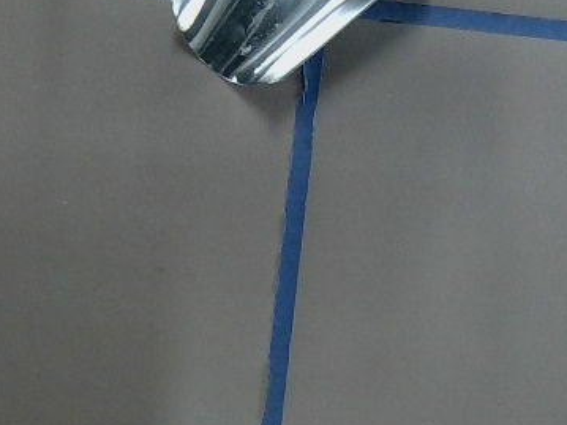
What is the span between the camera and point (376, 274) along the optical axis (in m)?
0.36

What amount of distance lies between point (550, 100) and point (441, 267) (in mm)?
98

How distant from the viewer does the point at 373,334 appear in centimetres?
36.0

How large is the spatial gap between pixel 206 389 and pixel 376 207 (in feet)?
0.40

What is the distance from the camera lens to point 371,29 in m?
0.36

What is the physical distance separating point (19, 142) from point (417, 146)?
196 mm

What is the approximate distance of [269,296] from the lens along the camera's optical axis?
36.0cm

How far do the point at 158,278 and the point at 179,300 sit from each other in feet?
0.05

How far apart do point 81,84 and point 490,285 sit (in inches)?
8.84

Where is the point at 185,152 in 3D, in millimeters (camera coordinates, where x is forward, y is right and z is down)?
(360, -48, -30)

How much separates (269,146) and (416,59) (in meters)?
0.08

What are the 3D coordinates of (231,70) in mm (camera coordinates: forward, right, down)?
(351, -25, -68)

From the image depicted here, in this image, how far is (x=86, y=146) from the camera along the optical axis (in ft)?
1.18

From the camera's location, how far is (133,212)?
1.177 ft

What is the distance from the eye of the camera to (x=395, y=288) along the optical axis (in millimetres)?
361

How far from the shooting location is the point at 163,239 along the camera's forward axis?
35.9cm

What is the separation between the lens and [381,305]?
36.1 cm

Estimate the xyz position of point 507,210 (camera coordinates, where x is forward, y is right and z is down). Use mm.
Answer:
(362, 111, -1)
